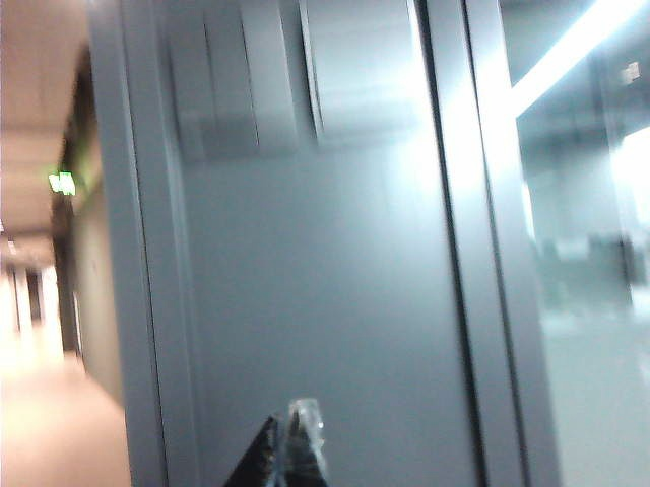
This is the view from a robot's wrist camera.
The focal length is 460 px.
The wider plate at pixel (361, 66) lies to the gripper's right.
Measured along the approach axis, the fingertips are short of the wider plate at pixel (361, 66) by 31.7 centimeters.
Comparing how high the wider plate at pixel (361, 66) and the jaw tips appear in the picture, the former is higher.
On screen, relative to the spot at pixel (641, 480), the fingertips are higher.
